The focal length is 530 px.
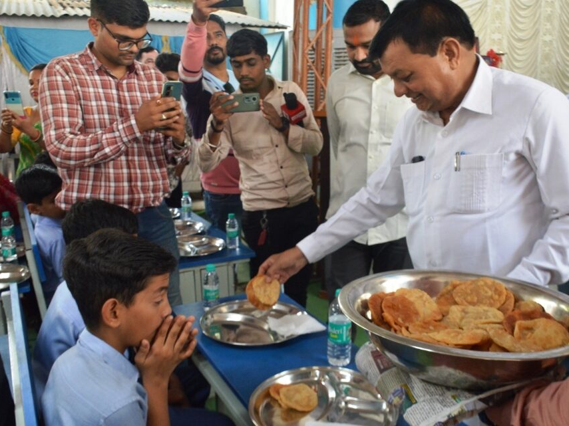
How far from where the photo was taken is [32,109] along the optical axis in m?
4.47

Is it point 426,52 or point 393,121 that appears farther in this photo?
point 393,121

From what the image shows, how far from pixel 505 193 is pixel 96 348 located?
1.24 metres

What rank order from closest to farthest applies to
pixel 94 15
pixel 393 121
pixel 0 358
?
pixel 0 358, pixel 94 15, pixel 393 121

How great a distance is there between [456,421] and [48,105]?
196 centimetres

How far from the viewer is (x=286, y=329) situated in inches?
71.6

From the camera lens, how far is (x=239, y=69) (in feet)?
10.3

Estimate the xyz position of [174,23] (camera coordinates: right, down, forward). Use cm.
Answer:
(-174, -302, 848)

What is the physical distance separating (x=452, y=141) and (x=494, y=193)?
0.21m

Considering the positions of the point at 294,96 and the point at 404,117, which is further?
the point at 294,96

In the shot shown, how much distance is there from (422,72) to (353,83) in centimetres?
136

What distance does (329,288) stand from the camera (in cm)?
289

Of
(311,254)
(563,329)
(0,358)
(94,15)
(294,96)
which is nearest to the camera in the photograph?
(563,329)

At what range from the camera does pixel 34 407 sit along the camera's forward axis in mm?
1203

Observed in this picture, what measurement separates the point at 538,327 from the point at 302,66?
7.46 meters

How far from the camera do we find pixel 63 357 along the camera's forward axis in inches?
58.5

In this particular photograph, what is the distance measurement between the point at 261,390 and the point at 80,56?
162 cm

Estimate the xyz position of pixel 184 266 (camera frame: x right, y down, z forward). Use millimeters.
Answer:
(-532, 284, 2841)

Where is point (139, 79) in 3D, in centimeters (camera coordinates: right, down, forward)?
(-64, -59, 236)

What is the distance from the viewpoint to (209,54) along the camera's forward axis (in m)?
4.02

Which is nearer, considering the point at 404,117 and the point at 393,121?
the point at 404,117

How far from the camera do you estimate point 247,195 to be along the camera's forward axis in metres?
3.26

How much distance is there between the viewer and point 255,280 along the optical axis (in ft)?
5.85
